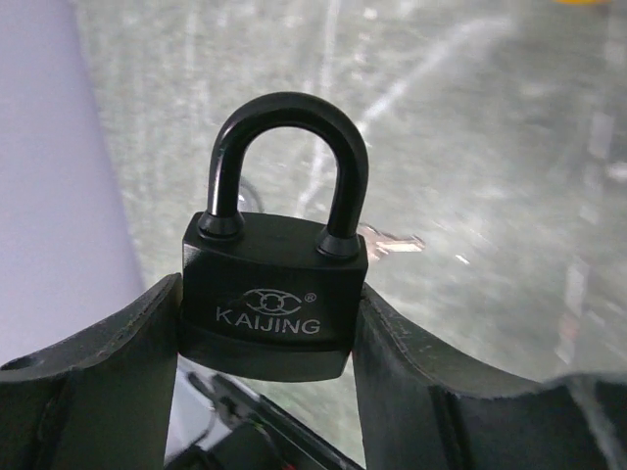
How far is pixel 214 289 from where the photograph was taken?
0.122 metres

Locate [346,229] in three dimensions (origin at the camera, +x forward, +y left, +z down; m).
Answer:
(0.124, -0.009, -0.002)

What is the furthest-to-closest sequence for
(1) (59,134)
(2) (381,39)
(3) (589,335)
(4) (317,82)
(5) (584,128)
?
(1) (59,134)
(4) (317,82)
(2) (381,39)
(3) (589,335)
(5) (584,128)

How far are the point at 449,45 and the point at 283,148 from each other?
0.126m

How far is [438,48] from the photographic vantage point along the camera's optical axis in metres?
0.187

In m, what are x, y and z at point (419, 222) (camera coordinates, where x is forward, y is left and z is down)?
(0.223, -0.055, -0.006)

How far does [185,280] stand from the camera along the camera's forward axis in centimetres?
12.2

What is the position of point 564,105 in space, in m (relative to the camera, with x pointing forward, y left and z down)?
(0.161, -0.093, -0.048)

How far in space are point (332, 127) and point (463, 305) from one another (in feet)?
0.476

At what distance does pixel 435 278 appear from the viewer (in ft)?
0.747

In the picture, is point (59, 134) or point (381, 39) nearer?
point (381, 39)

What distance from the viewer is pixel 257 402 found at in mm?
433

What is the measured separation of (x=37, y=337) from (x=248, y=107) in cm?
54.8

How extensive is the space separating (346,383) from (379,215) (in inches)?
5.62

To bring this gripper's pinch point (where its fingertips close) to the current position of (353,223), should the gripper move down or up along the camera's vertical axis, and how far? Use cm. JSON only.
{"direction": "up", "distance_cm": 2.2}

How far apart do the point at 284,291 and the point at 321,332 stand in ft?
0.061

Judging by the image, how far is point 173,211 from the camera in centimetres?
43.3

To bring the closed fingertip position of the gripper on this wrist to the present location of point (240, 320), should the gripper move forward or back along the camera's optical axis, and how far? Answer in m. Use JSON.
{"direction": "back", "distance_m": 0.023}

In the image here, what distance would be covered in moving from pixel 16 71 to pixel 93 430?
51.5cm

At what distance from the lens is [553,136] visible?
167 millimetres

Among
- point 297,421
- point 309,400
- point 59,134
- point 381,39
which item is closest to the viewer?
point 381,39

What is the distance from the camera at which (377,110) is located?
0.219m

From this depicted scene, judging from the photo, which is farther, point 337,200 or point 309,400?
point 309,400

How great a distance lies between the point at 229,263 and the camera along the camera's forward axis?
0.118 metres

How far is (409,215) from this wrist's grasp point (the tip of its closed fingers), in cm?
10.6

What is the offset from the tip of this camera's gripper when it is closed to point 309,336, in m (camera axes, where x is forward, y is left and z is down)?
(-0.020, -0.013, 0.012)

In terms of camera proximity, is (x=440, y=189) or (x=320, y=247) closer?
(x=320, y=247)
